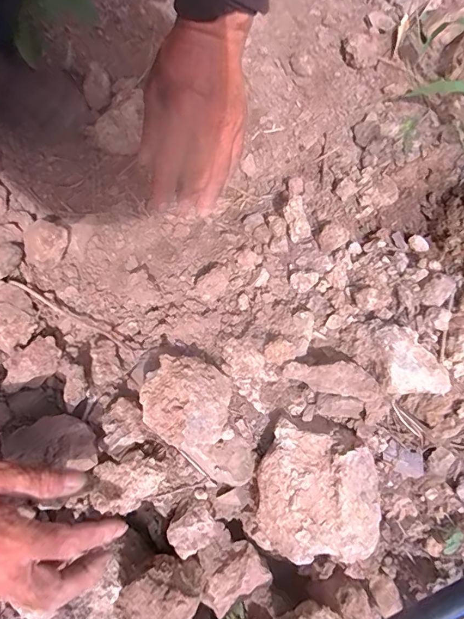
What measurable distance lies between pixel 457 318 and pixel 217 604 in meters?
0.40

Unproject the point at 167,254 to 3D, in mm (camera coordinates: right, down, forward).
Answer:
(-79, -67, 497)

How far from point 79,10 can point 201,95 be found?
0.781 ft

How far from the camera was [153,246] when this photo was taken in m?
0.49

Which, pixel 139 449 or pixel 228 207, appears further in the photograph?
pixel 228 207

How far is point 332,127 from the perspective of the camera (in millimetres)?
564

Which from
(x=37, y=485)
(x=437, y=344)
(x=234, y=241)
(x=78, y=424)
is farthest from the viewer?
(x=234, y=241)

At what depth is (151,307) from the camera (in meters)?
0.47

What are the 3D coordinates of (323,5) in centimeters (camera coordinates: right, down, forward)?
(13.9, -46.0, 61.9)

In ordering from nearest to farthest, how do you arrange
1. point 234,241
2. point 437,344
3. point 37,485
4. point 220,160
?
point 37,485, point 220,160, point 437,344, point 234,241

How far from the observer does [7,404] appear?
0.42m

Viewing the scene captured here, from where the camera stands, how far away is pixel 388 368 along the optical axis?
1.380 feet

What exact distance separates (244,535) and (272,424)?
0.14 m

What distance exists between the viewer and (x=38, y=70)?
49.9 centimetres

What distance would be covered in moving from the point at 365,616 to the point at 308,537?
8.00 inches

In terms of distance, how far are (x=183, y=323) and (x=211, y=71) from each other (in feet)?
0.79

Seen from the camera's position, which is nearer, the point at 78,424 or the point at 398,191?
the point at 78,424

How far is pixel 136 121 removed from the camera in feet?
1.76

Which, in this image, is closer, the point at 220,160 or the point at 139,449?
the point at 220,160

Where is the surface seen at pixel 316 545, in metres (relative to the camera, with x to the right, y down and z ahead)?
(0.080, 0.224, 0.385)

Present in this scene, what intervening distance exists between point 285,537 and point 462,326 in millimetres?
286

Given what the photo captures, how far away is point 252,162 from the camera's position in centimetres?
54.2

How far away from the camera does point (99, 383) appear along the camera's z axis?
1.424 feet
